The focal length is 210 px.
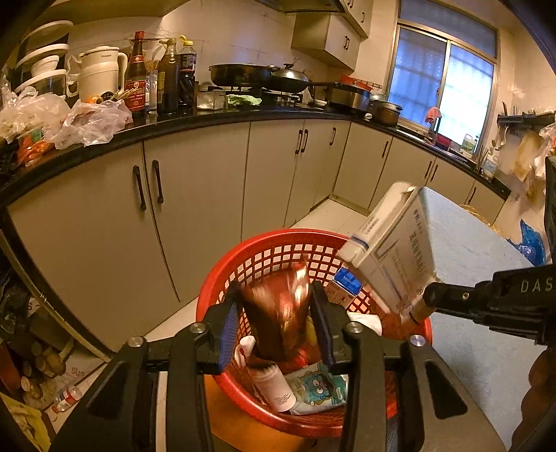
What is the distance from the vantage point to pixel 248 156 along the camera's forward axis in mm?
759

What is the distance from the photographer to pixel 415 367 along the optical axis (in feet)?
0.164

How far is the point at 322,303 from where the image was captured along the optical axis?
9.6 cm

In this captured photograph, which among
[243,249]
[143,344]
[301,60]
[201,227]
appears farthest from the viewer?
[301,60]

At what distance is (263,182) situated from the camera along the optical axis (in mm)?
919

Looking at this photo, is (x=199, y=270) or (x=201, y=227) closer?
(x=201, y=227)

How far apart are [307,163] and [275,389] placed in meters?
1.175

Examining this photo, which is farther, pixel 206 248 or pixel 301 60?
pixel 301 60

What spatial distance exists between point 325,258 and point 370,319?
93mm

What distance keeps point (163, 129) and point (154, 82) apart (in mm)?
195

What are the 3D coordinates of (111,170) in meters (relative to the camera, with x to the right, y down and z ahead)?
(-0.382, -0.140, 0.369)

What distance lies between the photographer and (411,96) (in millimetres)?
1516

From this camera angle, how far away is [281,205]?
1.178 metres

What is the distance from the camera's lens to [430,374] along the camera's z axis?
0.158 ft

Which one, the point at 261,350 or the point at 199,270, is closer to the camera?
the point at 261,350

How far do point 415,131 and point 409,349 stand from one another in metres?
2.221

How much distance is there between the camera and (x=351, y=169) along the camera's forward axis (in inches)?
64.53

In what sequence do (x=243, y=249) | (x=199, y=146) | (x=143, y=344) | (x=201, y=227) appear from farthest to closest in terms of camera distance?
(x=201, y=227) > (x=199, y=146) > (x=243, y=249) > (x=143, y=344)

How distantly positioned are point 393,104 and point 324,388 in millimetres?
2052

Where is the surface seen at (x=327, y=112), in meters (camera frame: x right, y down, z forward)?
(0.306, -0.710, 1.113)

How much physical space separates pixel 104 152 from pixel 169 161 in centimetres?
19.1

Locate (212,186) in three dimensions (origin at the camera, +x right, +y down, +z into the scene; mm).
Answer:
(-214, -150, 685)

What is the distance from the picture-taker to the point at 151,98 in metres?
0.468
